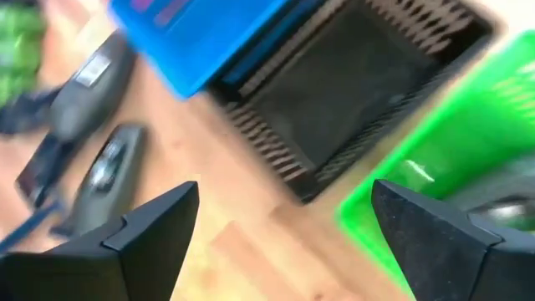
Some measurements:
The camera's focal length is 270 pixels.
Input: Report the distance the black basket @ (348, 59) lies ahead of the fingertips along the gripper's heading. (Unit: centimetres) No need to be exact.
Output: Close to 14 cm.
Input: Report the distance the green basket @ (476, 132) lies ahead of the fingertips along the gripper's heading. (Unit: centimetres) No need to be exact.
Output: Close to 9 cm.
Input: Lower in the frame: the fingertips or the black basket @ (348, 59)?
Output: The fingertips are lower in the frame.
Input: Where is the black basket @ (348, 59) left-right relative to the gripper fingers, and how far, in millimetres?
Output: Just about 56 mm right.
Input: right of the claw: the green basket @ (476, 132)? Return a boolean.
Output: True
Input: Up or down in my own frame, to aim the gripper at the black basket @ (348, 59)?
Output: Go up.
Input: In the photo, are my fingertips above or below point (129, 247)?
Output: In the photo, the fingertips are above point (129, 247).
